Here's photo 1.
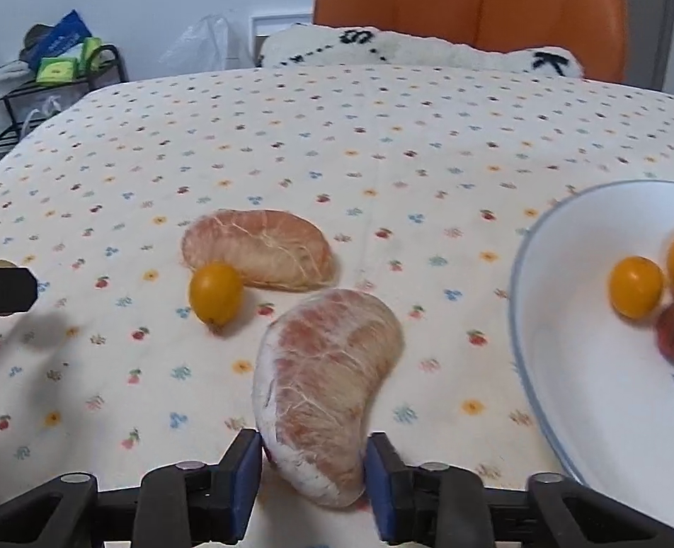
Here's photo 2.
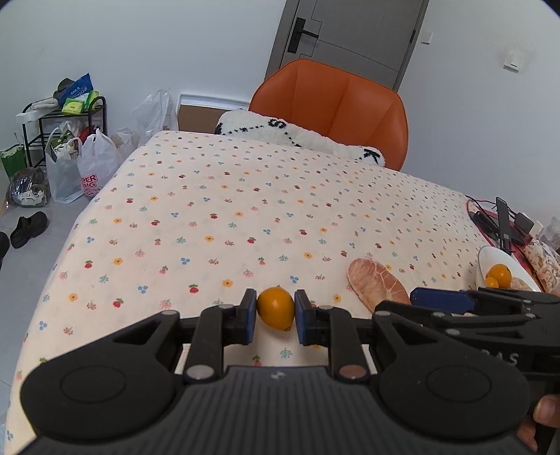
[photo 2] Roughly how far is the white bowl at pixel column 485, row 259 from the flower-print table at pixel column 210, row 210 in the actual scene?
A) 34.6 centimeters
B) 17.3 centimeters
A)
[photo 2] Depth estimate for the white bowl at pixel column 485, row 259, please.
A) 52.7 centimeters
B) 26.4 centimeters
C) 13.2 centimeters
B)
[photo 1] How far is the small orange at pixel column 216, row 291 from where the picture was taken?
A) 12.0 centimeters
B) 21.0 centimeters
B)
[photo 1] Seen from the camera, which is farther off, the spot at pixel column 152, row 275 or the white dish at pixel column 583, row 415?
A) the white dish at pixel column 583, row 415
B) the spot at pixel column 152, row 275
B)
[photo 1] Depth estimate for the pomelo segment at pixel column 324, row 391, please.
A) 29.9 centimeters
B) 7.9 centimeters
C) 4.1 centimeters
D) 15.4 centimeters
D)
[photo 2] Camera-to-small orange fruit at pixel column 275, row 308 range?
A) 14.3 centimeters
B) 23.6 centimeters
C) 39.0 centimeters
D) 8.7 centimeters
A)
